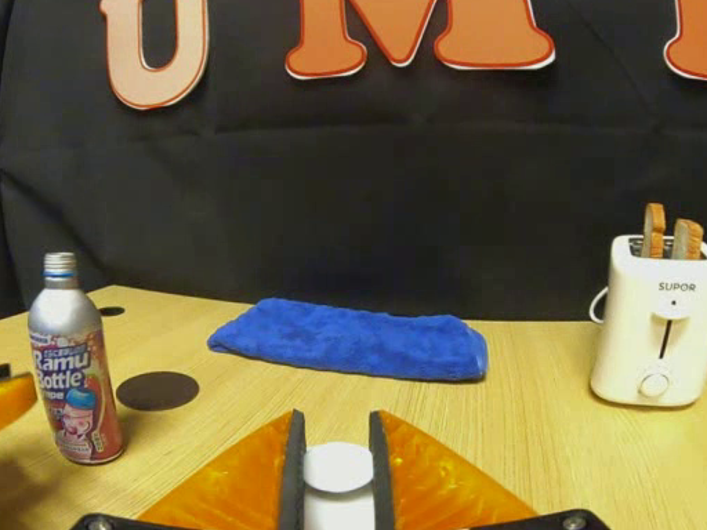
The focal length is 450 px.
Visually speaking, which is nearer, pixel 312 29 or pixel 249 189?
pixel 312 29

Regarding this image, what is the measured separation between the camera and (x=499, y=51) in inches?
18.97

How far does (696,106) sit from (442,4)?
37.1cm

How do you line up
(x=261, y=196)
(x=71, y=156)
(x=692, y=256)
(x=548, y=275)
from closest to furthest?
(x=692, y=256)
(x=548, y=275)
(x=261, y=196)
(x=71, y=156)

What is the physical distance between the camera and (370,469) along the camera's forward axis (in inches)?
4.81

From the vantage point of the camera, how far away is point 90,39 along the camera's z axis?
694 millimetres

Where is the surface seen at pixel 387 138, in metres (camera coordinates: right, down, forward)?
(0.048, -0.196, 0.585)

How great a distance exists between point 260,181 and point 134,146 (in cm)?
28.6

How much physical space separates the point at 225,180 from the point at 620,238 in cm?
59.9

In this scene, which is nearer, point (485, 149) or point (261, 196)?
point (485, 149)

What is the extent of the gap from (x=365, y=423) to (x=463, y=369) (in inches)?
5.41

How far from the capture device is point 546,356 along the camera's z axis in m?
0.521

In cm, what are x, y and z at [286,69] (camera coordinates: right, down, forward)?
(-9.8, -32.9, 59.5)

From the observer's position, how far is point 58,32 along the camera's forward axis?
2.345ft

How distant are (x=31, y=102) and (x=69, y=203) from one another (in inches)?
12.49

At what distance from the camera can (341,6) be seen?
1.747 ft

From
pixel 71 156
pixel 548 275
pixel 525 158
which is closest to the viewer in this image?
pixel 525 158

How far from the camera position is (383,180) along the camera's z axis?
60.9 centimetres

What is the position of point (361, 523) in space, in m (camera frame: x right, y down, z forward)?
(0.003, 0.081, 0.102)

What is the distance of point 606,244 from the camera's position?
1.753ft

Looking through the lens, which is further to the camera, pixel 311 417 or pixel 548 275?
pixel 548 275

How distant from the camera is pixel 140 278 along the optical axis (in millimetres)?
823

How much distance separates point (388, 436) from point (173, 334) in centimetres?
57.2
